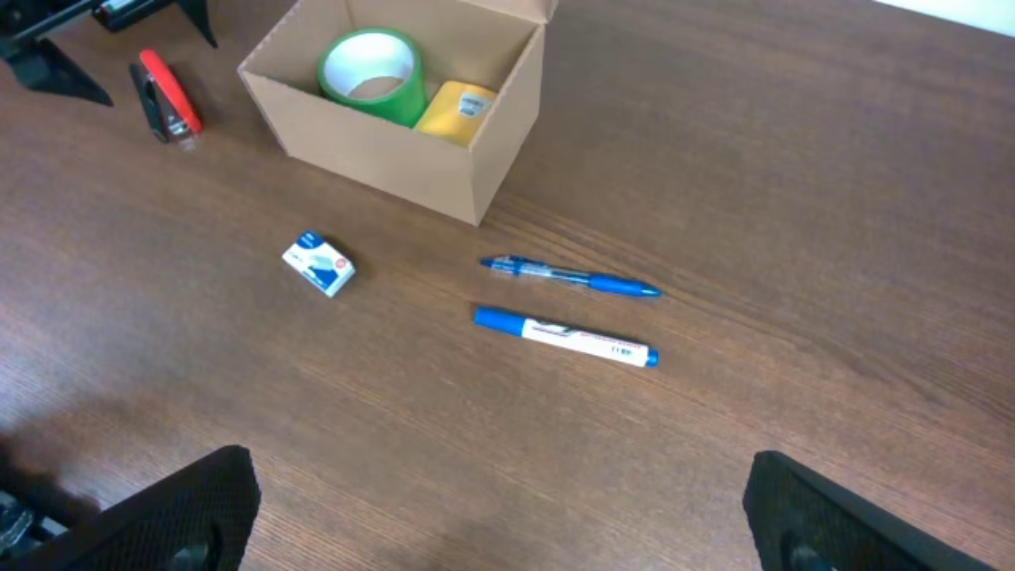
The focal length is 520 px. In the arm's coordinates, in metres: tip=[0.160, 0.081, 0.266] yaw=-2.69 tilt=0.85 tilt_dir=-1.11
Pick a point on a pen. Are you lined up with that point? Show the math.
Pen: pixel (625, 351)
Where the gripper would land if lowered vertically: (507, 503)
Gap right in the picture ≈ 0.087 m
Gap up in the picture ≈ 0.103 m
Picture right, in the arm's axes = (cos(yaw), sin(yaw)) = (cos(-2.69), sin(-2.69)) = (-0.900, -0.436)
Picture up, in the arm's axes = (-sin(yaw), cos(yaw)) = (0.436, -0.900)
Move = gap right * picture right + gap up * picture up = 0.087 * (-0.900, -0.436) + 0.103 * (0.436, -0.900) = (-0.033, -0.131) m
Target = tip + move = (0.160, 0.081) + (-0.033, -0.131) = (0.127, -0.050) m
Length of the move = sqrt((-0.033)^2 + (-0.131)^2) = 0.135 m
Lined up (within 0.02 m)? 0.135 >= 0.02, so no
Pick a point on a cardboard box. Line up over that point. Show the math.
Cardboard box: pixel (478, 37)
Where the gripper would land if lowered vertically: (507, 503)
Gap right in the picture ≈ -0.026 m
Gap up in the picture ≈ 0.356 m
Picture right, in the arm's axes = (cos(yaw), sin(yaw)) = (cos(-2.69), sin(-2.69)) = (-0.900, -0.436)
Picture up, in the arm's axes = (-sin(yaw), cos(yaw)) = (0.436, -0.900)
Move = gap right * picture right + gap up * picture up = -0.026 * (-0.900, -0.436) + 0.356 * (0.436, -0.900) = (0.179, -0.309) m
Target = tip + move = (0.160, 0.081) + (0.179, -0.309) = (0.339, -0.228) m
Length of the move = sqrt(0.179^2 + (-0.309)^2) = 0.357 m
Lined up before the move (within 0.02 m)? 0.357 >= 0.02, so no
